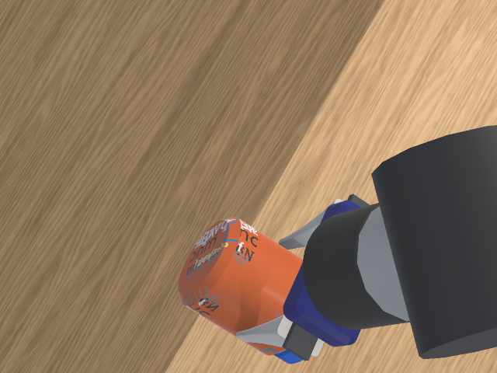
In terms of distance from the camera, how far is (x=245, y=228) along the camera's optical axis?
1.03 m

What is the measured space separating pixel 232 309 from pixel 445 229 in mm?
271

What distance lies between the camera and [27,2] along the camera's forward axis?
240.9 centimetres

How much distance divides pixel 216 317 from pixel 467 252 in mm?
293

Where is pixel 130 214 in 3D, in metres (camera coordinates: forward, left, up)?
(2.320, 0.184, -0.044)

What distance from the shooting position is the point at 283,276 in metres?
1.03

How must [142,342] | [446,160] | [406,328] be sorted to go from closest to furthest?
[446,160] → [406,328] → [142,342]

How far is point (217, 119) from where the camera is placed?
2.35m

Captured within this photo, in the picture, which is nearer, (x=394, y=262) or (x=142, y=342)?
(x=394, y=262)

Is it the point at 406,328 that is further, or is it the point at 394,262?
the point at 406,328

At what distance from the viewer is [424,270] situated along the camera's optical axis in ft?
2.61

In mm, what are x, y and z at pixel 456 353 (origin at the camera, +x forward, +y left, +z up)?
(847, -118, -95)

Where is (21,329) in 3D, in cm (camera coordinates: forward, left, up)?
(228.0, 34.7, -21.8)

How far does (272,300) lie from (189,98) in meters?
1.36

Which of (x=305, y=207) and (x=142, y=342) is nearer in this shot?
(x=305, y=207)

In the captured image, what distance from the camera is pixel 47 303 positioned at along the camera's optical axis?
2.29m

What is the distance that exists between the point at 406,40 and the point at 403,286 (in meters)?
0.67

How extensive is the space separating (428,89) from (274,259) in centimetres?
46.4

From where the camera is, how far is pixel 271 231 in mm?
1415

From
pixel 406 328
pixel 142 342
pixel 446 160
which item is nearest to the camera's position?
pixel 446 160

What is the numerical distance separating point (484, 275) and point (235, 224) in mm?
293

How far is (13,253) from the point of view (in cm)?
230.9

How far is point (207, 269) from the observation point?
40.29 inches
